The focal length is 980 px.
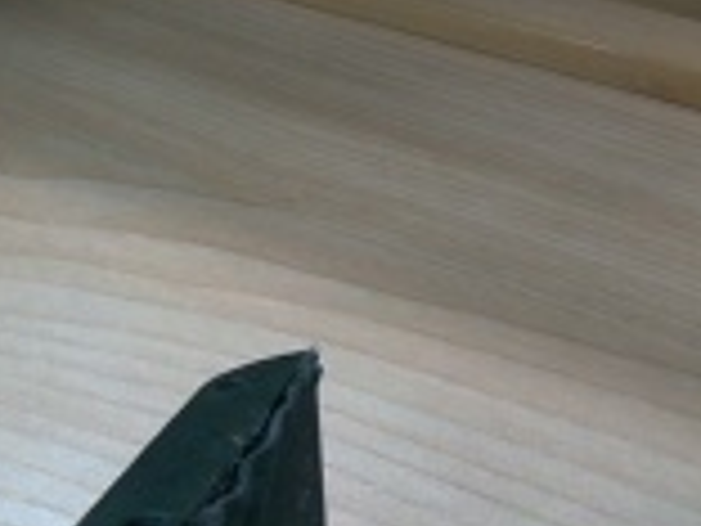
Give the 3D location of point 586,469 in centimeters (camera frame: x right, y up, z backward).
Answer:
(3.9, -3.4, -15.5)

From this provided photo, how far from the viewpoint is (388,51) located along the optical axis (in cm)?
24.5

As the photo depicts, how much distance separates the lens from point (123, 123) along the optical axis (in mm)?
238

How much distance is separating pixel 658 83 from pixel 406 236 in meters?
0.070

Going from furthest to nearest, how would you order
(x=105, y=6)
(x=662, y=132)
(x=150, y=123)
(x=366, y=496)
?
(x=105, y=6), (x=150, y=123), (x=662, y=132), (x=366, y=496)

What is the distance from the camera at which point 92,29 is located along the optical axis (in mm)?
267

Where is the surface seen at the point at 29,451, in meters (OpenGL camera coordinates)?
(-0.053, -0.033, -0.176)

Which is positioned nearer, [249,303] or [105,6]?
[249,303]

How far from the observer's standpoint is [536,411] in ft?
0.541

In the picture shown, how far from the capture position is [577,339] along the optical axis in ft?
0.572

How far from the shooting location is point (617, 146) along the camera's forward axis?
8.25 inches

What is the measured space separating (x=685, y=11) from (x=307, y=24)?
0.094 m

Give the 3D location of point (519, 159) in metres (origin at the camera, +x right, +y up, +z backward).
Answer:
(0.037, 0.022, -0.211)

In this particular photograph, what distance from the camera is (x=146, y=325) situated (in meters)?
0.193

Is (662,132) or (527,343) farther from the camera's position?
(662,132)

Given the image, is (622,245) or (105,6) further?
(105,6)

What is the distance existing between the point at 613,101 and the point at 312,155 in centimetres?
6.9

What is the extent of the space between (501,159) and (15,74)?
0.122 metres

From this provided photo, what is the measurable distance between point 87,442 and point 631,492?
0.303ft

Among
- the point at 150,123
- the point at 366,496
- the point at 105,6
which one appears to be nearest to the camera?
the point at 366,496

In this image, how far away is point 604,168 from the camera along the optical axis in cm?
20.5

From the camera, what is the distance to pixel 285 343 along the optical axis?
0.184 m

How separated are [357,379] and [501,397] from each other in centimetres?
2.6
